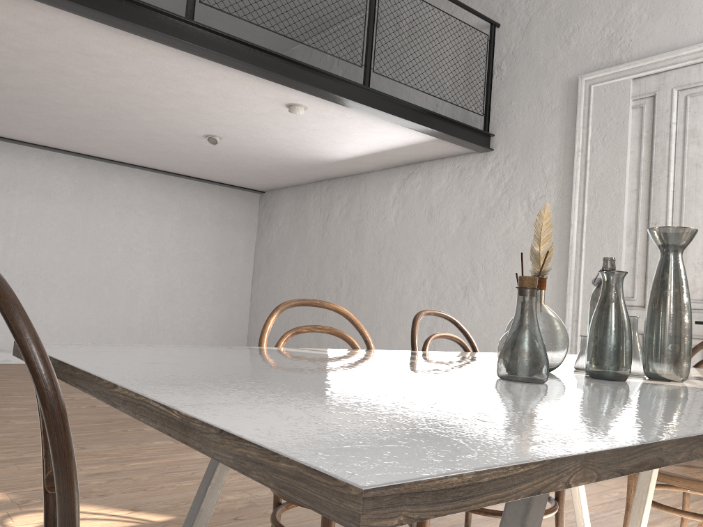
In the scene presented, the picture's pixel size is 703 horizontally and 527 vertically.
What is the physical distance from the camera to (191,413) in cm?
62

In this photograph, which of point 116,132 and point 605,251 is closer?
point 605,251

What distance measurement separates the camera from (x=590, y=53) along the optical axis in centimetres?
503

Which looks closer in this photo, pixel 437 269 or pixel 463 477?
pixel 463 477

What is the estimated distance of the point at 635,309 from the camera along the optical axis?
14.9ft

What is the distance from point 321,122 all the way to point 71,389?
10.5ft

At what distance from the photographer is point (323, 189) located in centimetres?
770

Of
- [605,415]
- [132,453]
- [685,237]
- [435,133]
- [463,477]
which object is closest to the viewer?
[463,477]

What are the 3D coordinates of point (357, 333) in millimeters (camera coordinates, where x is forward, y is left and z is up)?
(6913, -62, -781)

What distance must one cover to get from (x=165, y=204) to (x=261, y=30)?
260 centimetres

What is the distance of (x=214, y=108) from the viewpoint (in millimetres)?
5129

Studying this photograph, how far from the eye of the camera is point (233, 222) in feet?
28.3

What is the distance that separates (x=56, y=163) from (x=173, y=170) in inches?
51.9

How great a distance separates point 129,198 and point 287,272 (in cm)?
218

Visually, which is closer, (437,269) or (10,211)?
(437,269)

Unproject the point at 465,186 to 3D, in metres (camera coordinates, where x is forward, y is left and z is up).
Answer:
(5.92, -1.09, 0.73)

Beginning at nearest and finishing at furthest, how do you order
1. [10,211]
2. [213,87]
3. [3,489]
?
[3,489] → [213,87] → [10,211]

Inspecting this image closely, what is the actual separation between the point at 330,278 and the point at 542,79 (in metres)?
3.30

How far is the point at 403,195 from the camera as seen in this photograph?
6.57 meters

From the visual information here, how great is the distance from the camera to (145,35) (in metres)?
3.75

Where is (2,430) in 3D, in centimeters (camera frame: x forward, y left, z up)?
(373, 212, -101)

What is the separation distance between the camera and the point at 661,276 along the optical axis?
1551 mm

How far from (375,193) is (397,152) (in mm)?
945
